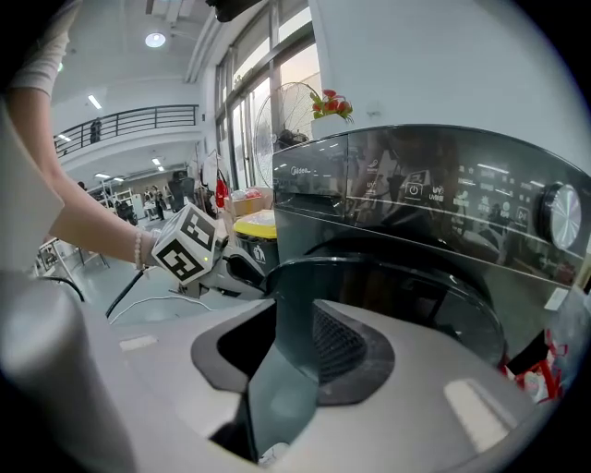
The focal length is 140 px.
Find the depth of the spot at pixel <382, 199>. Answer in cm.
Roughly 15.1 cm
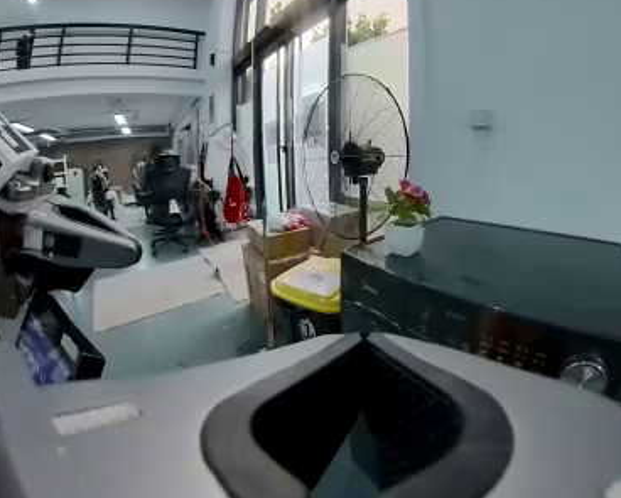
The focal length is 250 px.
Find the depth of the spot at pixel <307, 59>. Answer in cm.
Roughly 203.9 cm
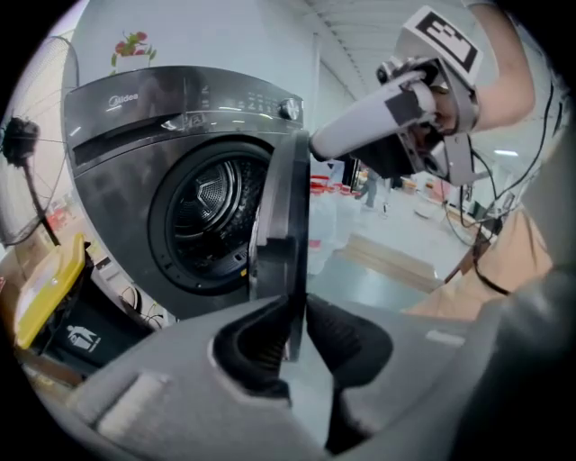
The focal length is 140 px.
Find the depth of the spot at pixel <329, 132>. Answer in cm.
Roughly 8.7 cm
